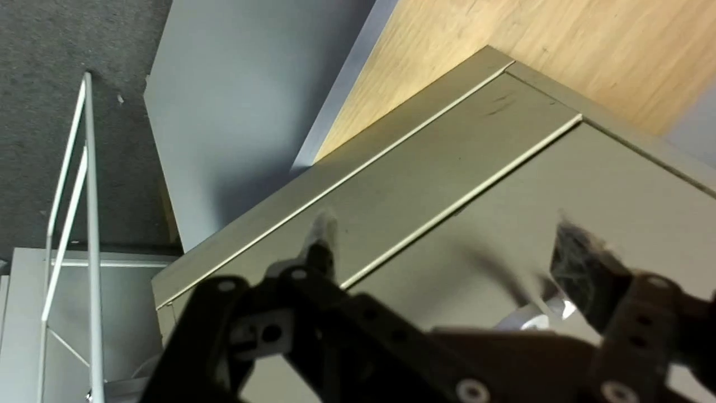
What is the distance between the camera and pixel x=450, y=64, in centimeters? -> 38.5cm.
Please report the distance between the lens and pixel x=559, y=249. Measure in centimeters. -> 15.6cm.
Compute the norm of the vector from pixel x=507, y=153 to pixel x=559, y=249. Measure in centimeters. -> 17.2cm.
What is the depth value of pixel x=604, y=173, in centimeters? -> 28.3cm.
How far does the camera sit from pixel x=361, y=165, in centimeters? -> 35.8cm.
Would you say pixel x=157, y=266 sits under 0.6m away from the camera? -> No.
